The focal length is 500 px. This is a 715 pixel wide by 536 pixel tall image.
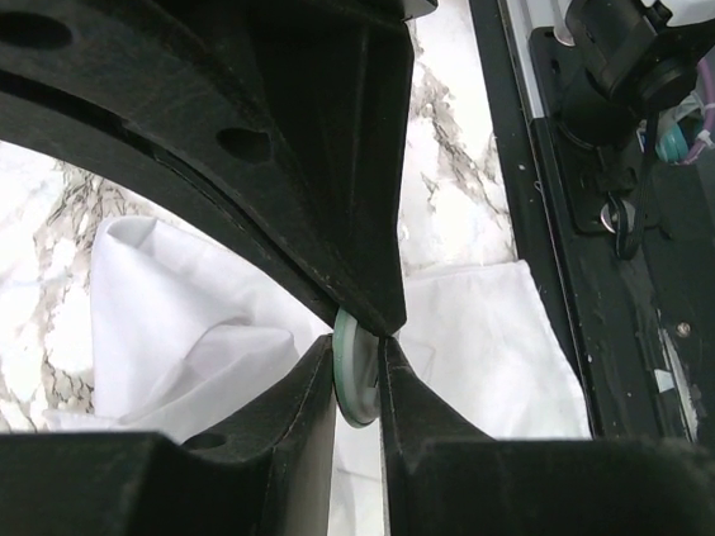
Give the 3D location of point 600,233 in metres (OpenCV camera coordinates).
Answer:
(0.192, -0.027, 0.385)

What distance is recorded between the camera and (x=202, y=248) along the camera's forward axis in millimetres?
382

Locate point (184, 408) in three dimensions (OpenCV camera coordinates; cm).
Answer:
(-7.8, 6.3, 22.3)

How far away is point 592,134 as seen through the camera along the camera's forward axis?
0.388 m

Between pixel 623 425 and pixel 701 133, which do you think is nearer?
pixel 623 425

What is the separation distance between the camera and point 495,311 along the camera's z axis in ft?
1.191

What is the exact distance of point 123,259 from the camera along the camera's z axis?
0.335 m

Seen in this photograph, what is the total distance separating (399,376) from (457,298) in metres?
0.269

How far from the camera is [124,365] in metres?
0.326

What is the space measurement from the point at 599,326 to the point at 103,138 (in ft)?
1.204

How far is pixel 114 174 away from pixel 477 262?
32.0 centimetres

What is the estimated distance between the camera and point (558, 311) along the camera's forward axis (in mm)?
376

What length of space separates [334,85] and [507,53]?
1.304ft

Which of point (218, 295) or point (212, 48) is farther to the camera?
point (218, 295)

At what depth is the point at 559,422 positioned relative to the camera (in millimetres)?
339

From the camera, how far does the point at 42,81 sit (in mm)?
63

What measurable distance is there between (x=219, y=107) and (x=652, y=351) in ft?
1.252

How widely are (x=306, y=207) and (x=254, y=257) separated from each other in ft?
0.080

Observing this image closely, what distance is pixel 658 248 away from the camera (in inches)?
14.94

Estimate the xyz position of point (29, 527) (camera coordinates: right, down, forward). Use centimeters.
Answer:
(-2.0, 1.6, 3.0)

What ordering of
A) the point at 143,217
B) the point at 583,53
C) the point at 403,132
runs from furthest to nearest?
the point at 143,217 > the point at 583,53 > the point at 403,132

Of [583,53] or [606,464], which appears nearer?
[606,464]

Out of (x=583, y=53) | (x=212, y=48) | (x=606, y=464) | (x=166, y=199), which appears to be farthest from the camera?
(x=583, y=53)
